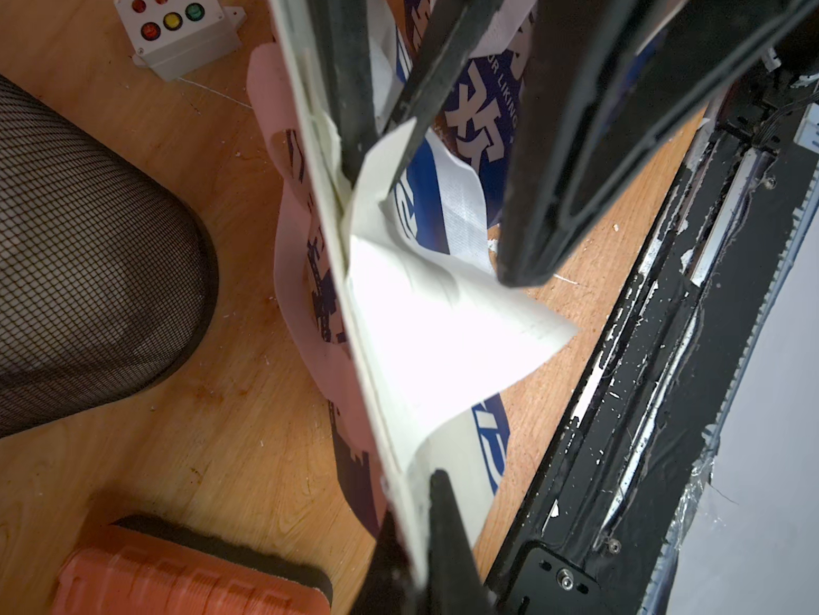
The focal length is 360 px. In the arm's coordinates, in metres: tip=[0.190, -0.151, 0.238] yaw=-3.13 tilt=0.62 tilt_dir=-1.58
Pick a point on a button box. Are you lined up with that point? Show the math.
Button box: at (179, 30)
Where the gripper would land if lowered straight down: (419, 387)
Offset right in the picture ~ -0.213 m
Offset up in the picture ~ 0.292 m
Picture right, in the arm's axes = (cos(yaw), sin(yaw)) = (cos(-3.13), sin(-3.13)) = (-1.000, -0.012)
Picture up, in the arm's axes = (-sin(yaw), cos(yaw)) = (0.012, -1.000)
Move = offset right * picture right + offset up * picture up = -0.213 * (-1.000, -0.012) + 0.292 * (0.012, -1.000) = (0.217, -0.289) m
Goal = tip + move = (0.190, -0.151) + (0.217, -0.289) = (0.407, -0.440) m
Distance to move = sqrt(0.217**2 + (-0.289)**2) = 0.361 m
Lined up (within 0.02 m)? 0.361 >= 0.02, so no
